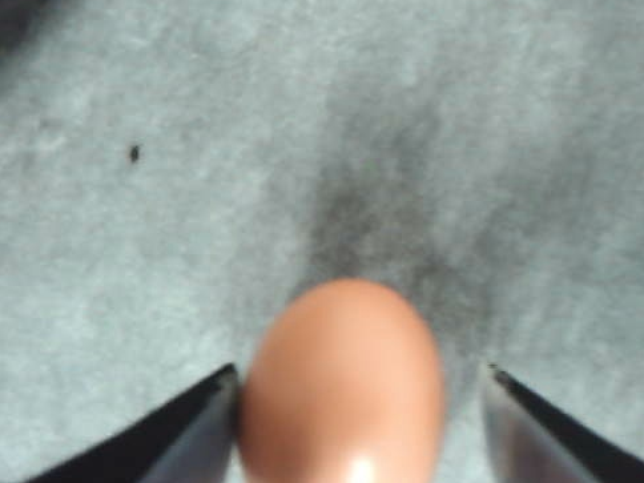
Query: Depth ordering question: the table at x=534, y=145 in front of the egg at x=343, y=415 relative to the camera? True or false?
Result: False.
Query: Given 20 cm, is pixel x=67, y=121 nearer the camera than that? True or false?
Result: True.
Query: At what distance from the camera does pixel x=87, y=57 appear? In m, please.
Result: 0.15 m.
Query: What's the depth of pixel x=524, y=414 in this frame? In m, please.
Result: 0.10 m.
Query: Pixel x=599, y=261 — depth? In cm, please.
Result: 13 cm.
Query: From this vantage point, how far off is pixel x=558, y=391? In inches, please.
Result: 5 in.
